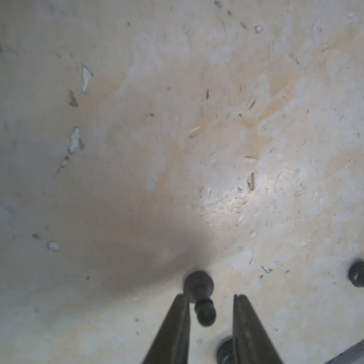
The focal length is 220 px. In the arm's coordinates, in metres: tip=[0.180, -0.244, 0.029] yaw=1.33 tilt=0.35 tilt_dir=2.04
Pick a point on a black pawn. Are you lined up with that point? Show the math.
Black pawn: pixel (199, 285)
Spot straight below the gripper: (194, 275)
Error right in the image ≈ 0.002 m
Error up in the image ≈ -0.005 m
Image right, in the arm's axes = (cos(yaw), sin(yaw)) = (cos(1.33), sin(1.33)) = (0.238, 0.971)
Image up, in the arm's axes = (-sin(yaw), cos(yaw)) = (-0.971, 0.238)
Move = error right × image right + error up × image up = 0.002 × (0.238, 0.971) + (-0.005) × (-0.971, 0.238) = (0.005, 0.001) m
Goal = tip + move = (0.180, -0.244) + (0.005, 0.001) = (0.185, -0.243) m
Distance to move = √(0.005² + 0.001²) = 0.005 m
Lined up (within 0.02 m)? 0.005 < 0.02, so yes
